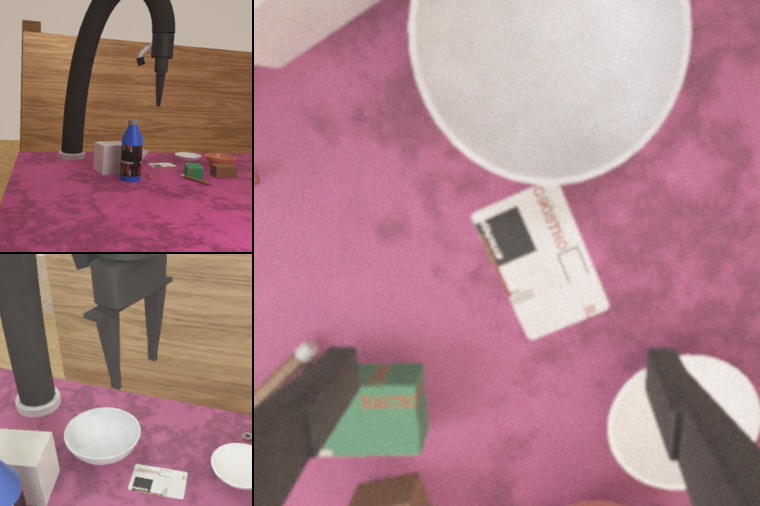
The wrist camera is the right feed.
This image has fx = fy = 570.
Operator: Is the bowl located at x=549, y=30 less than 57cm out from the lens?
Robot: Yes
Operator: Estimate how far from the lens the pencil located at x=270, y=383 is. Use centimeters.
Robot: 35.4cm
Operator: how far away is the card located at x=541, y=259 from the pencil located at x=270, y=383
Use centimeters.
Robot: 18.4cm
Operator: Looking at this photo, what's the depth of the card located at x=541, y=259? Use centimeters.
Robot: 33.7cm
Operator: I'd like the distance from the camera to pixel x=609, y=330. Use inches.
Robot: 13.6in
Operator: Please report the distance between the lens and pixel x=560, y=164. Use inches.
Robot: 11.6in
